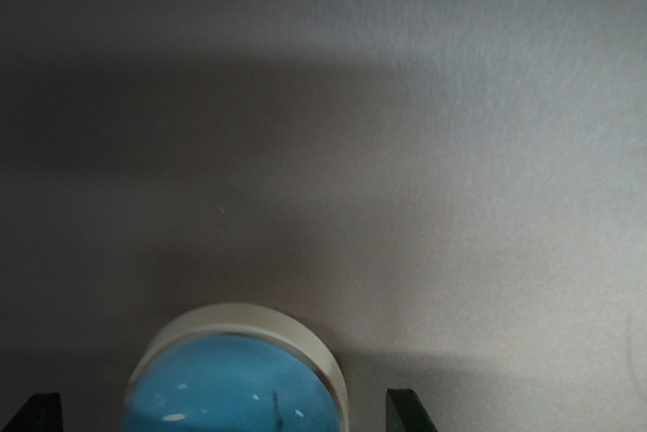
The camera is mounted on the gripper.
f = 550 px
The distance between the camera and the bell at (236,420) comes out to 12.9 cm.
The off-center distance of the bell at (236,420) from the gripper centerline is 0.5 cm to the right.
